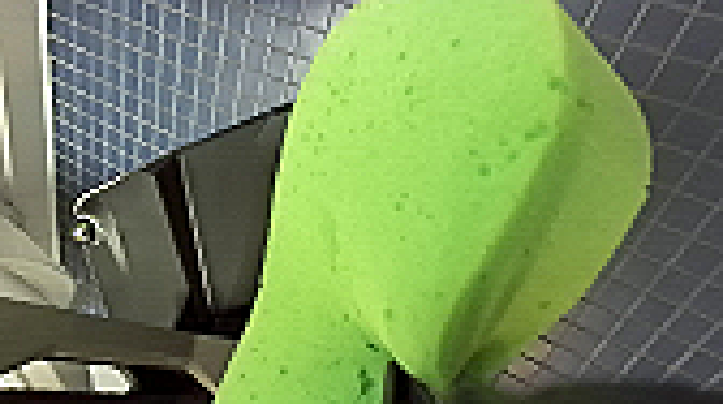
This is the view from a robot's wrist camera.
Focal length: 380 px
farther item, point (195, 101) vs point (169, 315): point (195, 101)
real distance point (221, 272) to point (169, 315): 0.114 meters
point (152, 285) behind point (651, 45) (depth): 0.110 meters
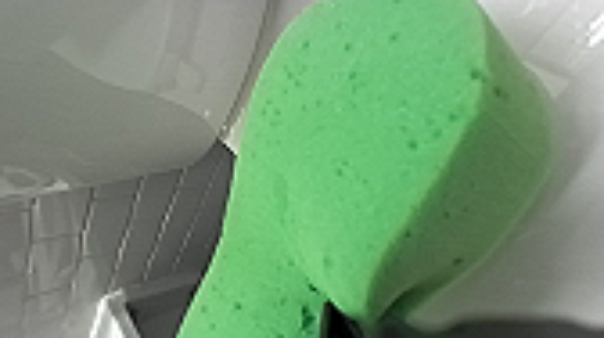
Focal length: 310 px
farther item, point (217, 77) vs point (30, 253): point (30, 253)
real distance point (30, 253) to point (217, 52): 0.517 meters
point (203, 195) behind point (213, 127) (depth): 0.371 meters
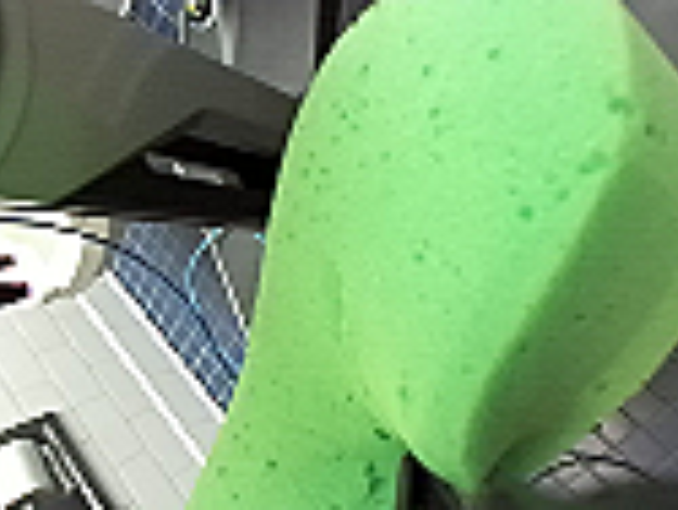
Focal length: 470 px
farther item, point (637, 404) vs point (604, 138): point (637, 404)
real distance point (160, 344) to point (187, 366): 0.122 meters
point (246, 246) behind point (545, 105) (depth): 0.508 meters
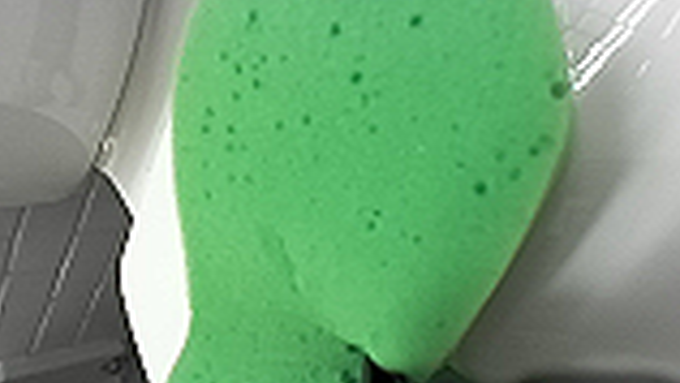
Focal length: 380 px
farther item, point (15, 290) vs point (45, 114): point (15, 290)
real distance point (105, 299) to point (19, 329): 0.142 meters
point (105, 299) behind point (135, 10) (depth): 0.455 meters
